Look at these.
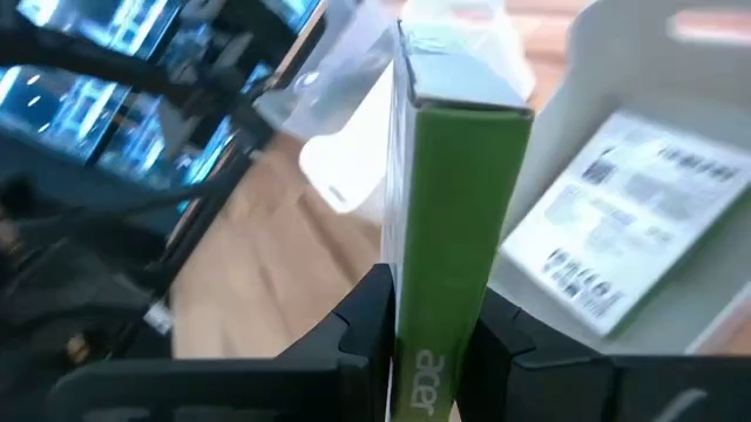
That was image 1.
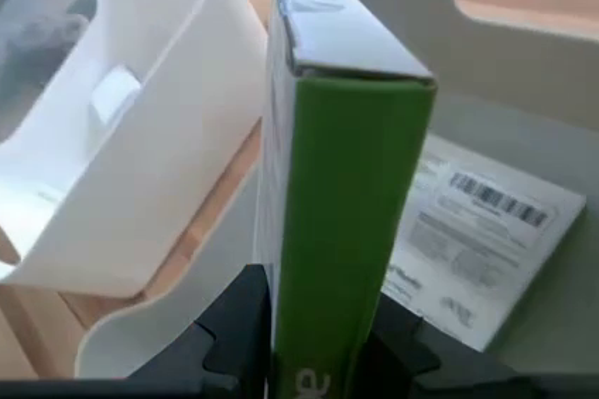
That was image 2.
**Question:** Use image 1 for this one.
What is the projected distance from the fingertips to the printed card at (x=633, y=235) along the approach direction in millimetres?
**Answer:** 93mm.

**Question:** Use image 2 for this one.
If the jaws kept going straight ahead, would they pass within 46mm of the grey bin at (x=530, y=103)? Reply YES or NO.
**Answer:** NO.

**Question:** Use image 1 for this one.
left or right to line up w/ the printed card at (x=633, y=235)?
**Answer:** Right.

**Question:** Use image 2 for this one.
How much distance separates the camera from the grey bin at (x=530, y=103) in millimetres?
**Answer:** 177mm.

